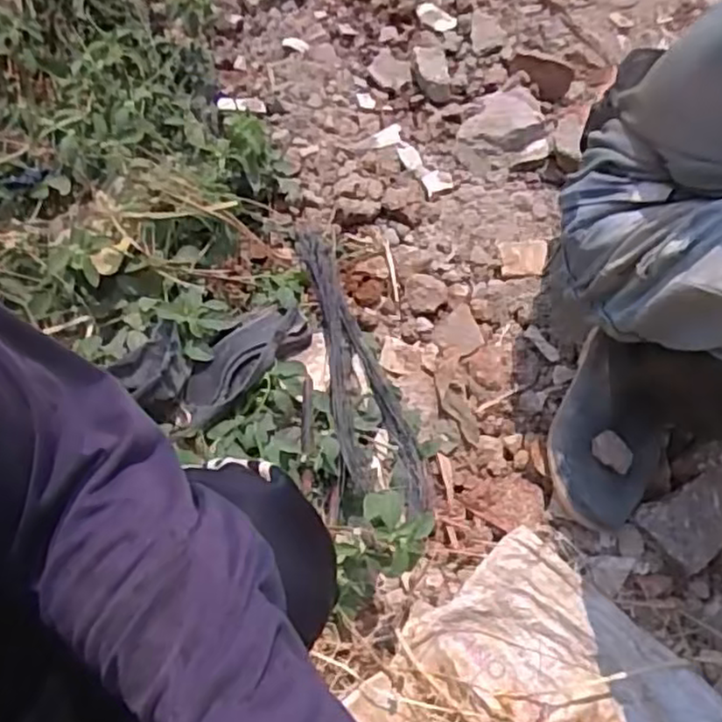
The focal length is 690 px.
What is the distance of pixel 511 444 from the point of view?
79.4cm

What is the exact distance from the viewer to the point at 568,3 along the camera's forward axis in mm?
1212

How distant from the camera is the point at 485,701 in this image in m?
0.642

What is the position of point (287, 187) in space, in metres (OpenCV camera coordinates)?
(-0.107, -0.251, 1.009)

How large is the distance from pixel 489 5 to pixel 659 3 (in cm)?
29.7

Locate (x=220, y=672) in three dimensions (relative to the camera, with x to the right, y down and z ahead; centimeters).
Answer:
(-5.7, 12.6, 27.3)

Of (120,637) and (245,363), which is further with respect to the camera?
(245,363)

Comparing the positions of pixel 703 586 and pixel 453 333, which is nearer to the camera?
pixel 703 586

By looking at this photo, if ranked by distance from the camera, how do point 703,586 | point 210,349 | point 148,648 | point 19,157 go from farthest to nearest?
point 19,157 > point 210,349 > point 703,586 > point 148,648

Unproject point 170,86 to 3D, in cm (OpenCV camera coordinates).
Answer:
(-30.3, -43.5, 111.2)

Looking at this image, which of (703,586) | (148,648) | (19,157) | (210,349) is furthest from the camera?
(19,157)

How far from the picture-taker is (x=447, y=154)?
40.92 inches

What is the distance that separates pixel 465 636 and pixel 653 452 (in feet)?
0.929

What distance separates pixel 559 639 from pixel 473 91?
2.700 feet

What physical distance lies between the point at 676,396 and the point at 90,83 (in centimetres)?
89.4

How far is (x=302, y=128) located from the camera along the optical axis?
106.9 centimetres

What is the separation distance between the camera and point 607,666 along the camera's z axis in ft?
2.132

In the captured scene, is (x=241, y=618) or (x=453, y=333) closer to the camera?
(x=241, y=618)

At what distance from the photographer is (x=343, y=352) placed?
0.833 meters

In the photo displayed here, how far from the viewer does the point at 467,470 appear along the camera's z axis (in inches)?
30.71

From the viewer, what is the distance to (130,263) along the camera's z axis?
88.5 centimetres

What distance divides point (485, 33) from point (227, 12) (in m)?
0.447

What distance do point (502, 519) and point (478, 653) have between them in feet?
0.459
